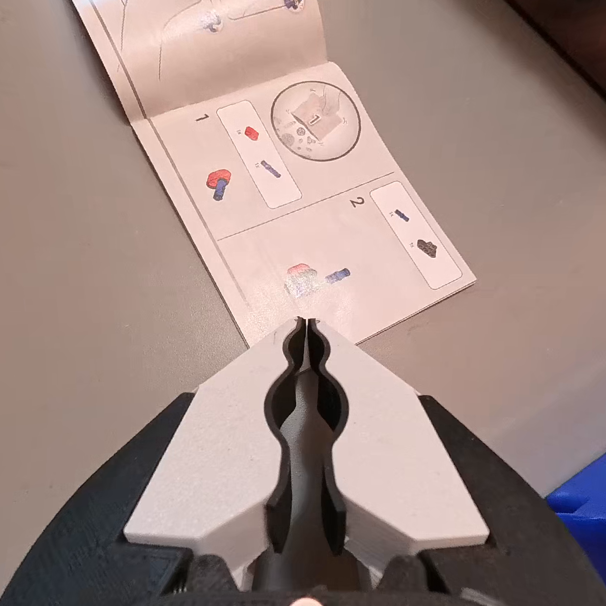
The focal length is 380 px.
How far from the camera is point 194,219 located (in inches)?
6.70

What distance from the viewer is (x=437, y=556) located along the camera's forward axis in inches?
2.18

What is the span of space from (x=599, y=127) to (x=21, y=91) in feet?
0.946

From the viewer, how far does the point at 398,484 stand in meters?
0.068

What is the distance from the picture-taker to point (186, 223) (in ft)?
0.554

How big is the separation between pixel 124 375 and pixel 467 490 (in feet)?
0.400

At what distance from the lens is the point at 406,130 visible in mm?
205

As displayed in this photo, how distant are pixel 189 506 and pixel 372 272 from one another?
0.127 meters

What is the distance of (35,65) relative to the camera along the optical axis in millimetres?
194

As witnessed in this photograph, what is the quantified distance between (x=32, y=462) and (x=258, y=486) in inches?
4.07

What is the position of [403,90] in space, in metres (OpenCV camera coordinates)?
(0.052, -0.106, 0.216)

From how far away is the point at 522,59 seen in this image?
0.237 meters

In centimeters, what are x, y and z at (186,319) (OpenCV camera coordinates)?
(-4.6, 0.8, 15.2)

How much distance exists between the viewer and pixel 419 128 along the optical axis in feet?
0.680

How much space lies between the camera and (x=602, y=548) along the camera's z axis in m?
0.094

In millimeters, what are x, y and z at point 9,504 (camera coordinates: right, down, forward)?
(-96, 67, 118)

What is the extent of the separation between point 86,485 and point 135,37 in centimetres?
18.6
